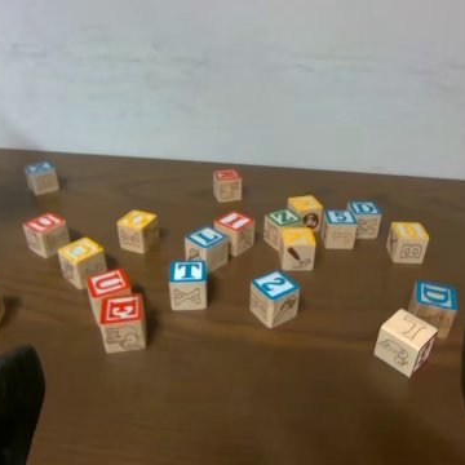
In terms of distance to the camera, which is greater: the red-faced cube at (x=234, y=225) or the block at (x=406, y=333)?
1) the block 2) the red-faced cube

2

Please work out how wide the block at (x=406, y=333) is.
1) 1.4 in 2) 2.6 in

1

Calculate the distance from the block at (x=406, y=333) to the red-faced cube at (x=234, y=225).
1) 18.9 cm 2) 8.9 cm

1

